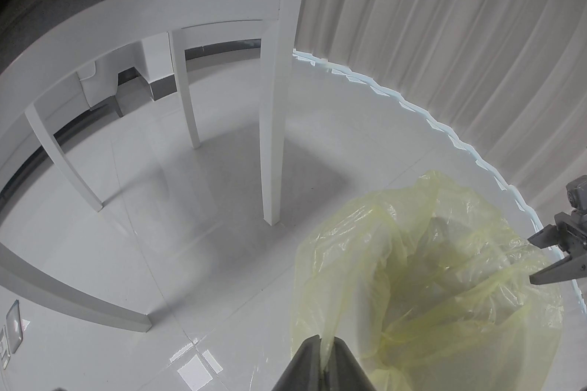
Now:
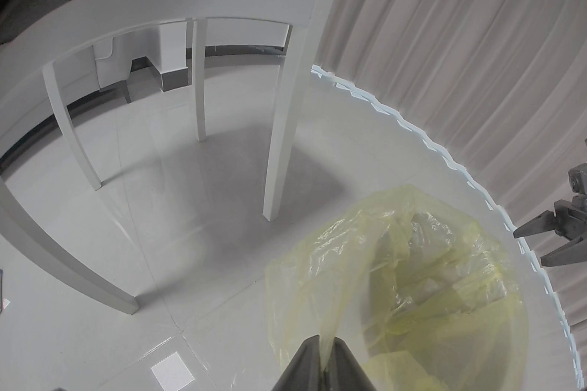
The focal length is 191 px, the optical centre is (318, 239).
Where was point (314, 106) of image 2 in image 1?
[310, 96]
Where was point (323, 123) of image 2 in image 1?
[321, 113]
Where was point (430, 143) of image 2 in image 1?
[434, 123]
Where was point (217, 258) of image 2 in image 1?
[222, 269]
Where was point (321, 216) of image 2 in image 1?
[325, 213]
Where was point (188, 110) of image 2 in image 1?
[180, 117]
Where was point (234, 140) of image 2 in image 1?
[229, 142]
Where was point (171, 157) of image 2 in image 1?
[168, 168]
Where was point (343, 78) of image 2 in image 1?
[337, 63]
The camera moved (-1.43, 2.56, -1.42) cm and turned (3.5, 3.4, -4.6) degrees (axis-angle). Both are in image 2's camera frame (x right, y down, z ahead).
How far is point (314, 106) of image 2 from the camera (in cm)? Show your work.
Same point in image 1: (310, 96)
Lens distortion: too large to triangulate
Estimated depth ≈ 83.8 cm
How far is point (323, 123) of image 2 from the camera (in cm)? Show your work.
Same point in image 1: (321, 113)
Lens distortion: too large to triangulate
Estimated depth ≈ 75.6 cm
